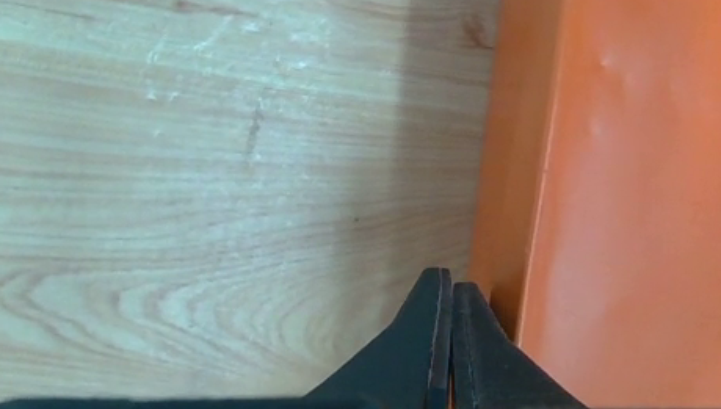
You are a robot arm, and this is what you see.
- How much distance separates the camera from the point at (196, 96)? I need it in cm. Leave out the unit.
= 18.4
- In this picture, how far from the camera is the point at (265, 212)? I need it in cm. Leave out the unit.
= 19.0
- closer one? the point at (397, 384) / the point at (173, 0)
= point at (397, 384)
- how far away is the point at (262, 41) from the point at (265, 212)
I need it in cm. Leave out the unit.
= 4.5
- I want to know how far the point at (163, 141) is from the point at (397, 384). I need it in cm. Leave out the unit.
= 12.2
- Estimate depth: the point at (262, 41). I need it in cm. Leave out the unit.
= 18.2
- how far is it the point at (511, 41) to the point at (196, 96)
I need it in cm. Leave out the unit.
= 8.3
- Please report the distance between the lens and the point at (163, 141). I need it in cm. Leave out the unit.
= 18.7
